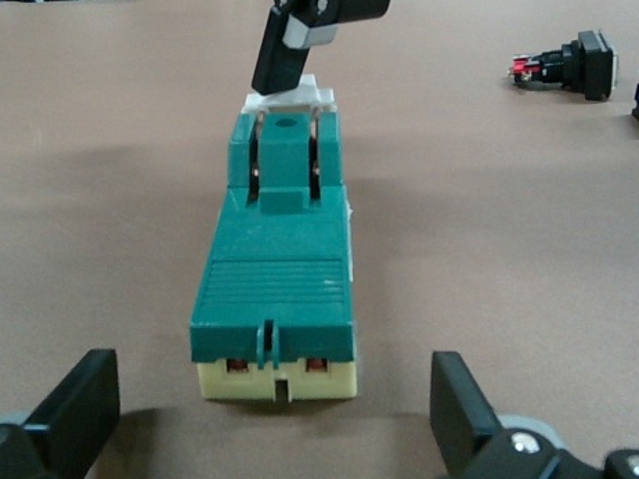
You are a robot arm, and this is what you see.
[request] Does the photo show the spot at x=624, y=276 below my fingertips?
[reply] No
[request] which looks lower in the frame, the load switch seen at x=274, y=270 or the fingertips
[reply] The fingertips
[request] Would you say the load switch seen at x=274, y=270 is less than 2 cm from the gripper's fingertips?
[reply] No
